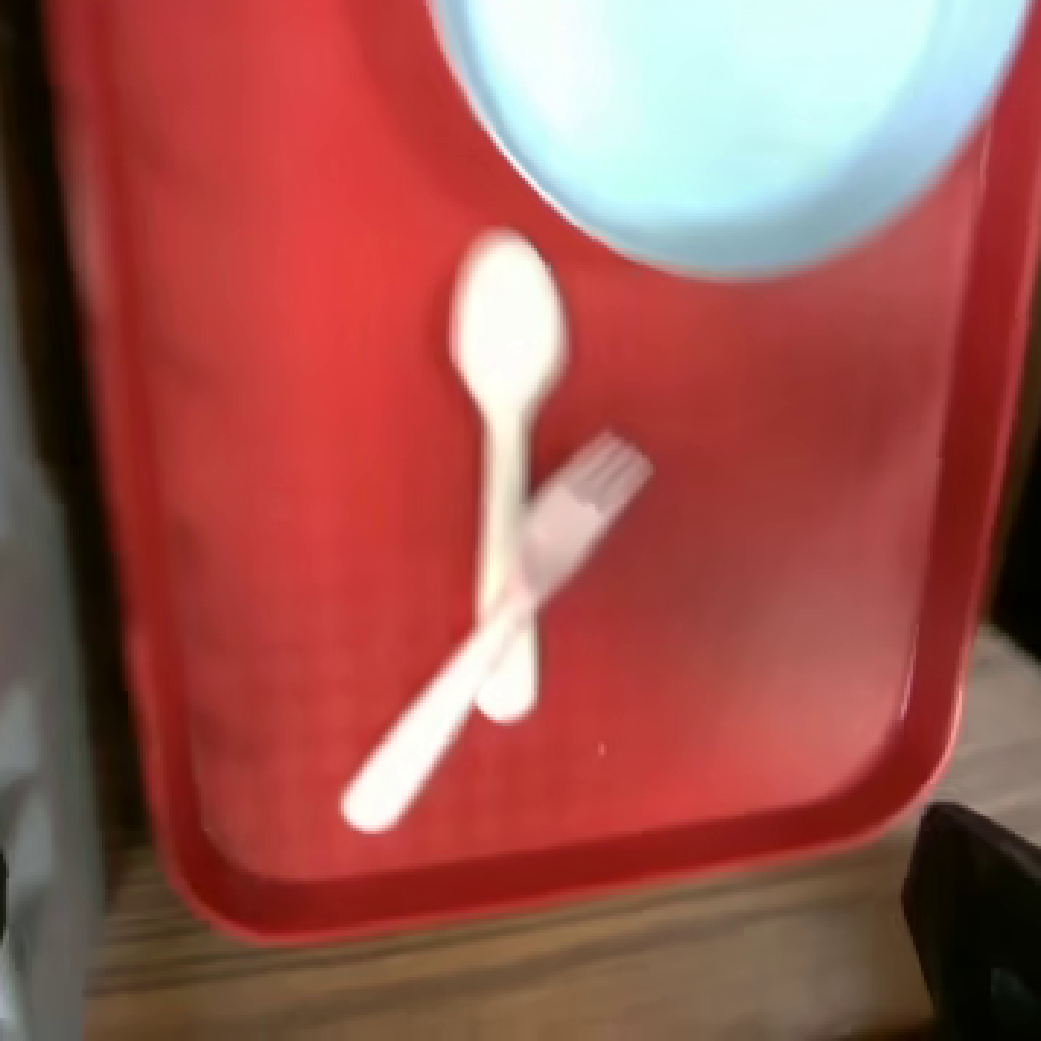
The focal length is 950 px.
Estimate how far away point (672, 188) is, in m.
0.290
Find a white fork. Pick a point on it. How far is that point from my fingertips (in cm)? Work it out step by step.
Where the fingertips would meet: pixel (446, 854), depth ≈ 9.5 cm
White fork: pixel (587, 491), depth ≈ 31.5 cm
Ahead = object depth - fingertip depth = 31.5 - 9.5 = 22.0 cm
Right of the fingertips ≈ 4.5 cm
Down from the fingertips ≈ -4.3 cm
Total distance = √(ahead² + right² + down²) = √(22.0² + 4.5² + (-4.3)²) = 22.9 cm
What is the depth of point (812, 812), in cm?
37.4
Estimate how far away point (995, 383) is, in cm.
33.0
